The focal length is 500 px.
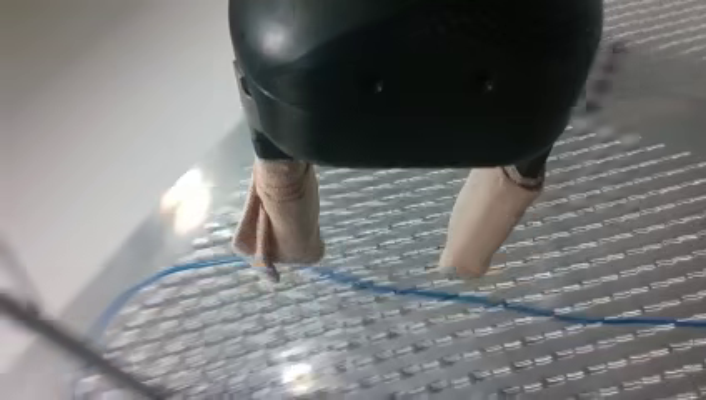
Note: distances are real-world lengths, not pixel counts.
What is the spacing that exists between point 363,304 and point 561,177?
197mm

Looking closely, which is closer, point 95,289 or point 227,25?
point 95,289

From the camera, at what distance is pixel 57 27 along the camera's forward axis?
2.089 ft

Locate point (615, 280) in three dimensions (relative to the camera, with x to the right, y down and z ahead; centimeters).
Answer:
(18.1, 4.6, 35.8)

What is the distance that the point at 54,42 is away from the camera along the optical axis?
0.617m

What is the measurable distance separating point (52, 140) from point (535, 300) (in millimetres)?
475

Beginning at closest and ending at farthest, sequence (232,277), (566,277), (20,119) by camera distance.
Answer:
(566,277), (232,277), (20,119)

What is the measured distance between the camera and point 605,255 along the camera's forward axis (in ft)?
1.218

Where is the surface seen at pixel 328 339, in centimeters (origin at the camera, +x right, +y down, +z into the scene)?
(-2.1, 8.6, 35.1)

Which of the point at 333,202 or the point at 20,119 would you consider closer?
the point at 333,202

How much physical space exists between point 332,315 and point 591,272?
0.619ft

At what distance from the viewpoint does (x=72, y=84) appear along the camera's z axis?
1.842 feet

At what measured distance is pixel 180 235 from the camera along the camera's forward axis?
1.375 feet

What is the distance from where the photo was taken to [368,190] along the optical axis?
16.69 inches

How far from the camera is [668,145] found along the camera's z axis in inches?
16.77

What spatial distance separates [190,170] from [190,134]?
0.048 metres

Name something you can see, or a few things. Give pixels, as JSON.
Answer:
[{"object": "blue cable", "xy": [433, 294]}]

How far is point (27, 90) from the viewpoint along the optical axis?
562 millimetres
